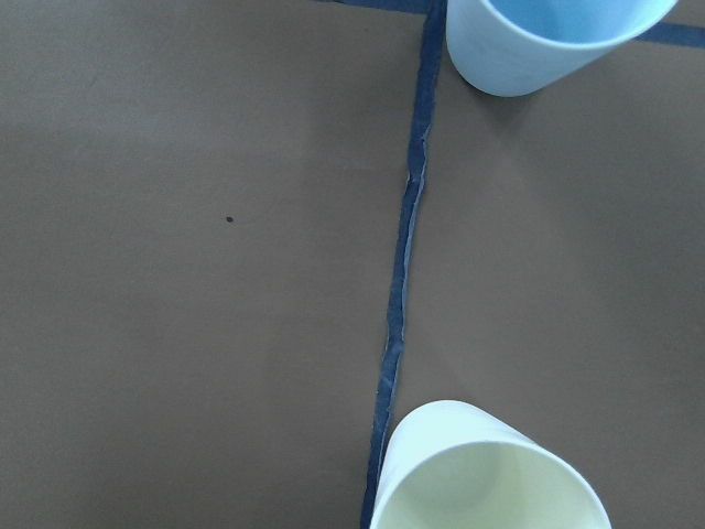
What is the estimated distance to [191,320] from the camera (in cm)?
24.2

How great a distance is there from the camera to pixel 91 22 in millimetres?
242

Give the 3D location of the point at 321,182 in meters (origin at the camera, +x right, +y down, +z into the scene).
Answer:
(-0.015, -0.040, 0.241)

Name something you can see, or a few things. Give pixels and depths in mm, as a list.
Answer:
- cream-yellow cup [485, 475]: 238 mm
- light blue cup [551, 45]: 158 mm

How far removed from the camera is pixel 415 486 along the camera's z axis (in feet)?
0.785

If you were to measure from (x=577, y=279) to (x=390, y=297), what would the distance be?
88 mm

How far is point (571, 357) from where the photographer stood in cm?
23.9

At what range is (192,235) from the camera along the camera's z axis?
0.794 feet

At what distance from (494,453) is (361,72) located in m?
0.188

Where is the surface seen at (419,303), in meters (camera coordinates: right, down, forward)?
(0.031, 0.017, 0.240)

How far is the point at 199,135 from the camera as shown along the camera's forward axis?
24.2 centimetres

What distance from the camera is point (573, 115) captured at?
0.239 meters

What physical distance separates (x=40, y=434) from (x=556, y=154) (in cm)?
27.8

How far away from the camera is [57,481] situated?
0.244m
